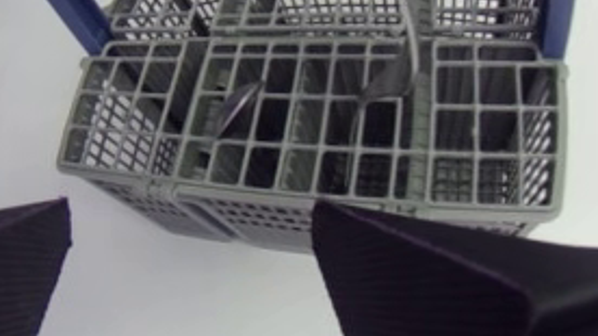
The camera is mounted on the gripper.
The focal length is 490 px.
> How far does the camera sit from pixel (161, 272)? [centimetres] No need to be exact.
31 centimetres
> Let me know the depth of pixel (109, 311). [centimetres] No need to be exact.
31 centimetres
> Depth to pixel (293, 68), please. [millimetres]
206 millimetres
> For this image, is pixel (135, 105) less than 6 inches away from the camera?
nope
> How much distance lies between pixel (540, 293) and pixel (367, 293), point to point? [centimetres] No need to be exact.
4 centimetres
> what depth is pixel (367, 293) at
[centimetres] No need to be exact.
9 centimetres
